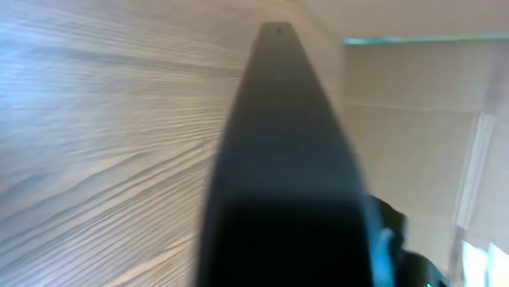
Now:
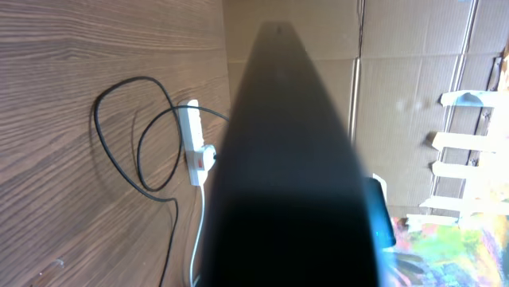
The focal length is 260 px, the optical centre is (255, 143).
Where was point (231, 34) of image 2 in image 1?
[347, 78]
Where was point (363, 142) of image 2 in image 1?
[483, 205]
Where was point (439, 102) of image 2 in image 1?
out of view
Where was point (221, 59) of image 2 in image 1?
[335, 99]
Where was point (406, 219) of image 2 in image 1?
out of view
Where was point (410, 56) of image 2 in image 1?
out of view
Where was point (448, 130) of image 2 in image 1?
out of view
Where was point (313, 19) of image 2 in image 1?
[436, 70]
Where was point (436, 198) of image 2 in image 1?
out of view
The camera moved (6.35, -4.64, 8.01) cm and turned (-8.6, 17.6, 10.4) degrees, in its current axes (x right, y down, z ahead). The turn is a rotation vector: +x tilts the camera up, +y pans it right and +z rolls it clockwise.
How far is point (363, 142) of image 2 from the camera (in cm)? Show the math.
In image 1: (483, 205)
Lens distortion: small
Corrected for the turn = (483, 205) rotated by (8.6, -17.6, -10.4) degrees = (370, 130)
Shift in y = 130 - 142 = -12 px
Pixels from centre = 130 - 143 = -13 px
Depth = (focal length * move down - pixels from centre * move ahead) / shift = (260 * (-4.64) - (-13) * 8.01) / (-12) = (-1206.4 - (-104.13)) / (-12) = -1102.27 / (-12) = 91.9 cm
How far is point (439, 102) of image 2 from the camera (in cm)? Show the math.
In image 1: out of view, so can't triangulate
Estimated depth ~ 82.8 cm
